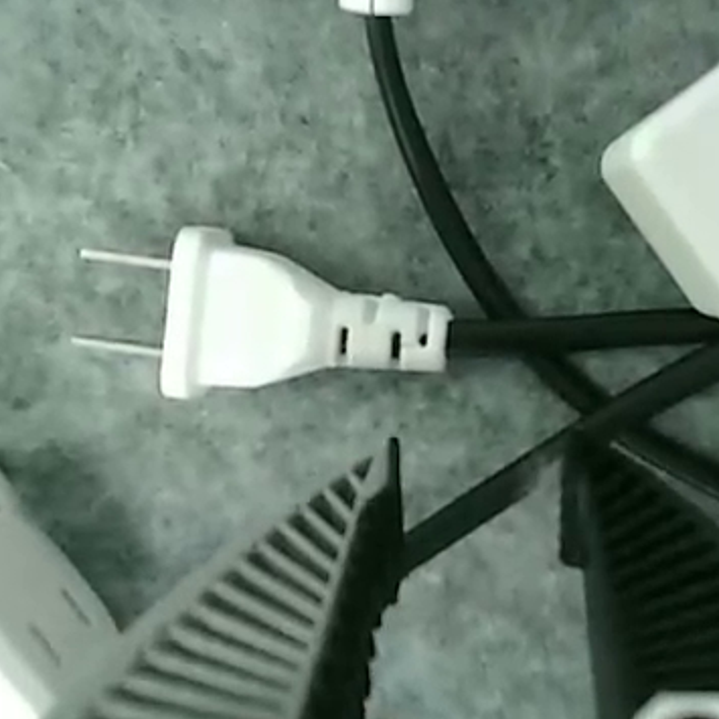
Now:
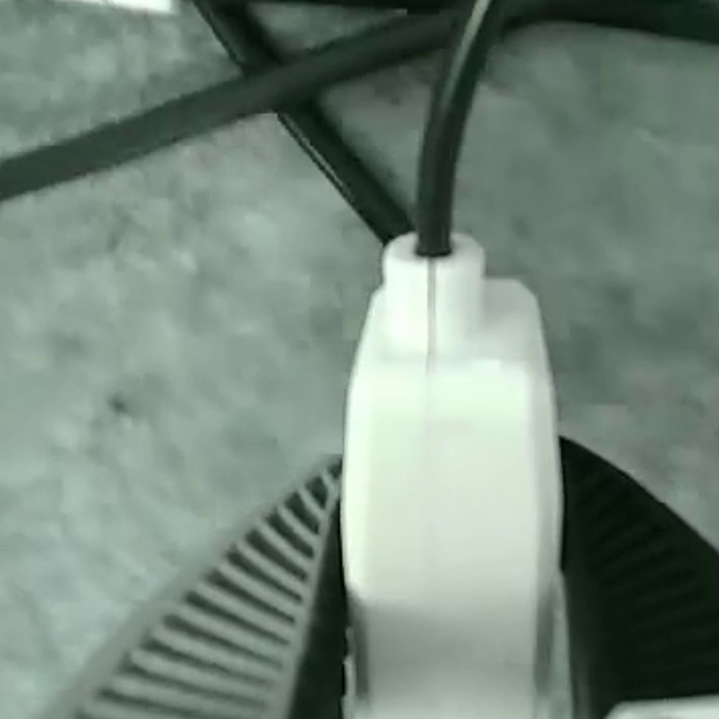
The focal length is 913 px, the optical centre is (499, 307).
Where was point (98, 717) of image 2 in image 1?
on the gripper
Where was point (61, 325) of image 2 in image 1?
hidden
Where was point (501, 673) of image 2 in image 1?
out of view
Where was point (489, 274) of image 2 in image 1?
hidden
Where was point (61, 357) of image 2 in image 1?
hidden
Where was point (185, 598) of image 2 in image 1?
on the gripper
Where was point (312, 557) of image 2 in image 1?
on the gripper
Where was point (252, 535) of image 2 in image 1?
on the gripper
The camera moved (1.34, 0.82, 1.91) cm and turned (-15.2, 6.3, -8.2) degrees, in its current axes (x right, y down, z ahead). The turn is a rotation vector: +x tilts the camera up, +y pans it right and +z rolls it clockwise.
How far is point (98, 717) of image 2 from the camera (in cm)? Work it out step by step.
Match in image 1: it moves with the camera, so can't triangulate
Depth ≈ 7.7 cm
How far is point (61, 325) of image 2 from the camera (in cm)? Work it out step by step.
Match in image 1: hidden, so can't triangulate
Depth ≈ 13.1 cm
